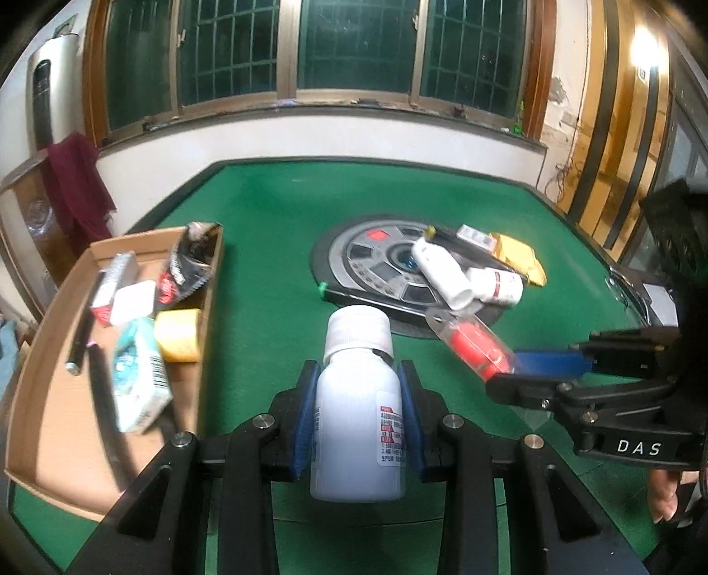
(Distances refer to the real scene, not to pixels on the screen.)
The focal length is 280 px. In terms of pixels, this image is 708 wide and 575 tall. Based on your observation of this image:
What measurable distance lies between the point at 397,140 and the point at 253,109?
0.698m

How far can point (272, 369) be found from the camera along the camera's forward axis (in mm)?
192

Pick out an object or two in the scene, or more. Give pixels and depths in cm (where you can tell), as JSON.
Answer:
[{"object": "teal box", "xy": [138, 381], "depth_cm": 13.1}, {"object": "white pill bottle", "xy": [357, 417], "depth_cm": 8.3}, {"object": "black packet", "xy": [190, 264], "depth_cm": 19.4}, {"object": "yellow tape roll", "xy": [179, 338], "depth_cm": 16.1}, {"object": "cardboard tray", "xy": [52, 399]}]

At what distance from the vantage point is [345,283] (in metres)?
0.271

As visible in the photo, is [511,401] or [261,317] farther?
[261,317]

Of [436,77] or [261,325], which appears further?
[436,77]

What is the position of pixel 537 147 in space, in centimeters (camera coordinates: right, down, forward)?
(99.7, -77.8, 113.0)

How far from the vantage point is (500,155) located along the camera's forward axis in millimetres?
1189

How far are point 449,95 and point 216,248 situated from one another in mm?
1459

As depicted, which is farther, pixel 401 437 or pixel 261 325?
pixel 261 325

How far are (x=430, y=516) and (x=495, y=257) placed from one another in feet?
0.827

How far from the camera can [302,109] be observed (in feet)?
3.533

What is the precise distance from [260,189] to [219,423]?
422 mm

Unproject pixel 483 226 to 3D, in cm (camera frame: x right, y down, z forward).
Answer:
(20.6, -9.8, 40.2)

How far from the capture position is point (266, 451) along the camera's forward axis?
6.6 cm

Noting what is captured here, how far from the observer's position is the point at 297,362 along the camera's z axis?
0.199 meters

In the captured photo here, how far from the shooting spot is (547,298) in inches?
10.89

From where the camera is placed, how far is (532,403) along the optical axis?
4.24 inches
